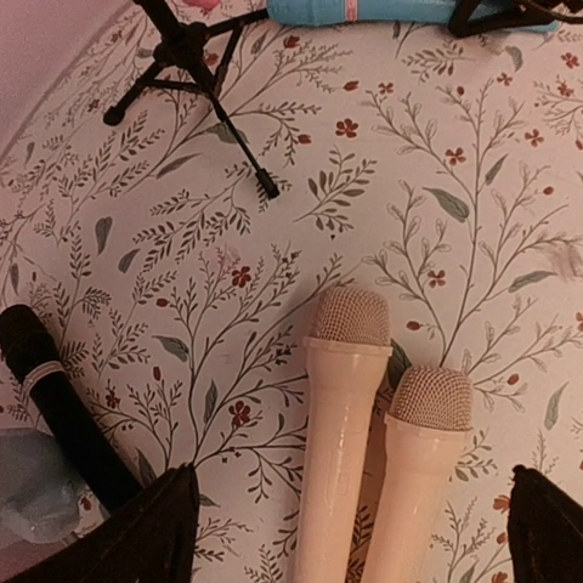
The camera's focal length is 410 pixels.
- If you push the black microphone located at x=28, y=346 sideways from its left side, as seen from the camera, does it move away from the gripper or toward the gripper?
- Toward the gripper.
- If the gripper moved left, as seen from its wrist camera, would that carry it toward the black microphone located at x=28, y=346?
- Yes.
